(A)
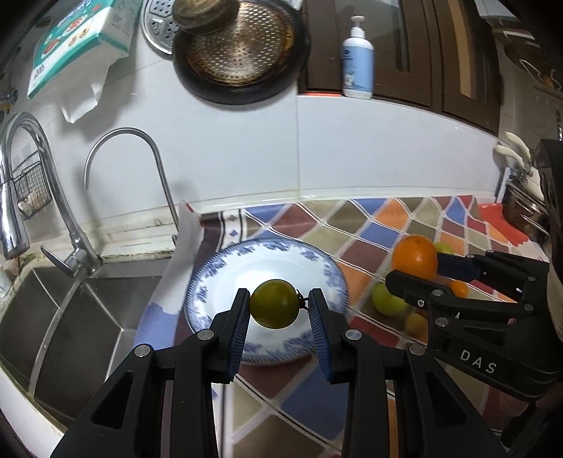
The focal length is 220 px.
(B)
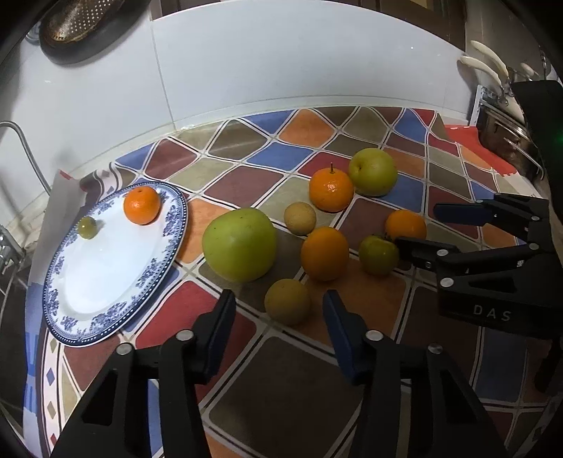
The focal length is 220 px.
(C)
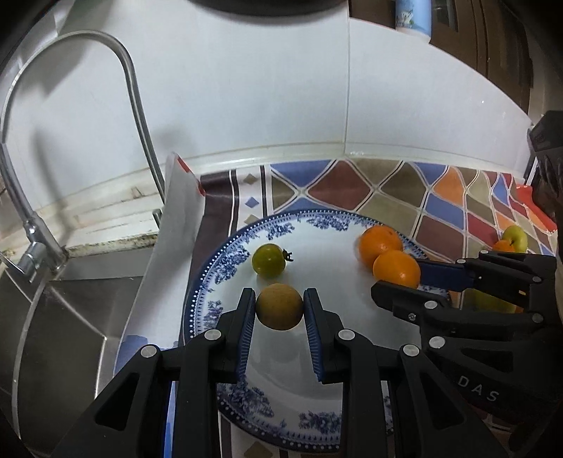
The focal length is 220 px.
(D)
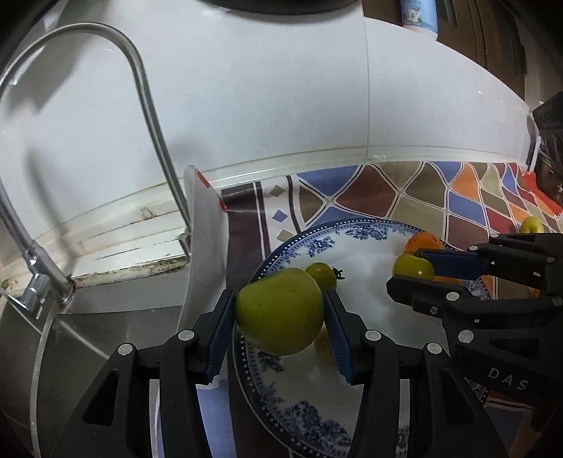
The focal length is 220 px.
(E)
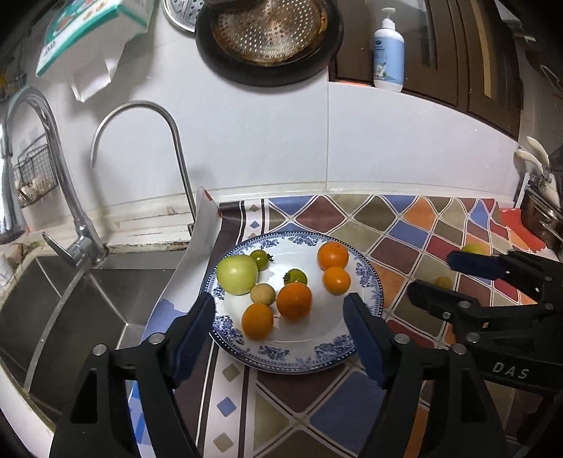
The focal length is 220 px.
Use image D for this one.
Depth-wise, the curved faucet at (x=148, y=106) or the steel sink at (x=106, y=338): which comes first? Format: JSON {"result": "curved faucet"}
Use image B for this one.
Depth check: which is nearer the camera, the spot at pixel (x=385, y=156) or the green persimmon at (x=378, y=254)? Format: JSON {"result": "green persimmon at (x=378, y=254)"}
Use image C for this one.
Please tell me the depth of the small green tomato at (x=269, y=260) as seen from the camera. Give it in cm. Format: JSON {"result_cm": 17.3}
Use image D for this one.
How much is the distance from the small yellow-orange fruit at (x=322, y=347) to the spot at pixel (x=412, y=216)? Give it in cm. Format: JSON {"result_cm": 19.9}
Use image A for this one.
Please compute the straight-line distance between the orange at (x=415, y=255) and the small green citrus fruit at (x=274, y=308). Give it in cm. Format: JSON {"result_cm": 10.7}
